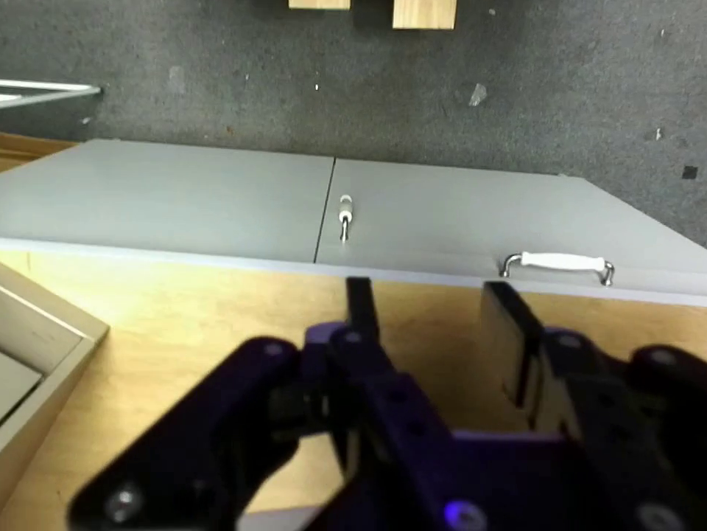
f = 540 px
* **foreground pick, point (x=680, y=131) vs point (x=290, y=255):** Point (x=290, y=255)
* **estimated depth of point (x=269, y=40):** 1144 millimeters
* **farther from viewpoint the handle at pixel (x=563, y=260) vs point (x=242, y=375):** The handle at pixel (x=563, y=260)
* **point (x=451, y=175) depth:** 1109 millimeters
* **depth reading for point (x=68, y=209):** 672 millimeters
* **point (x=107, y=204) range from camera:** 709 millimeters
